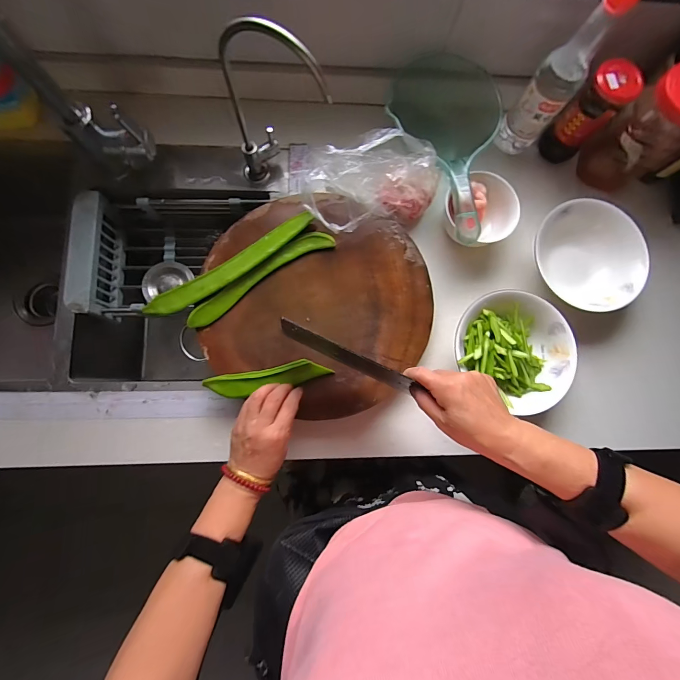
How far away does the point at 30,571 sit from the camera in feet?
4.931

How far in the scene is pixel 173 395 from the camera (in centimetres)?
49.5

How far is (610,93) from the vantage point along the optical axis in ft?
1.495

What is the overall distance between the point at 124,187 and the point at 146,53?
0.200 meters

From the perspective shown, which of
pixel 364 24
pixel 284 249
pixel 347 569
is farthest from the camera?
pixel 364 24

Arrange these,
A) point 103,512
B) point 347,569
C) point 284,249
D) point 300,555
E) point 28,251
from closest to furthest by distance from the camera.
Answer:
point 347,569, point 300,555, point 284,249, point 28,251, point 103,512

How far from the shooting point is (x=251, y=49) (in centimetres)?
48.8

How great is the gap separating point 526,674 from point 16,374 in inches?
39.66

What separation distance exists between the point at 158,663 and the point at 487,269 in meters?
0.602

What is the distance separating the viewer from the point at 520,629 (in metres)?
0.166

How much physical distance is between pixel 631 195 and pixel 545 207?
234 mm

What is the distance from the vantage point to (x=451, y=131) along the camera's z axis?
0.568 m

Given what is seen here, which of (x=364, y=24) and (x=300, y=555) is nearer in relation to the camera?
(x=300, y=555)

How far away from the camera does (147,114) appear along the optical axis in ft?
1.818

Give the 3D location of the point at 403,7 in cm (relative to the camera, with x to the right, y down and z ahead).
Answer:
(11.6, -60.5, 61.1)

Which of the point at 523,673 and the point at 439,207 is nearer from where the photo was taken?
the point at 523,673

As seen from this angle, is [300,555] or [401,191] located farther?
[401,191]

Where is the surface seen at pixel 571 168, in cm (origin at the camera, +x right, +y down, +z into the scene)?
(40.2, -29.8, 58.4)

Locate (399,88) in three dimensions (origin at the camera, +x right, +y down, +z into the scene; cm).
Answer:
(10.0, -42.5, 56.8)

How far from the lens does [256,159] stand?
20.12 inches

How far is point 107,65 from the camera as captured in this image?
1.617 feet

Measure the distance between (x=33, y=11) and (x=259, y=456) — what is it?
61.3cm

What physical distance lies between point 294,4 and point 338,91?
216mm
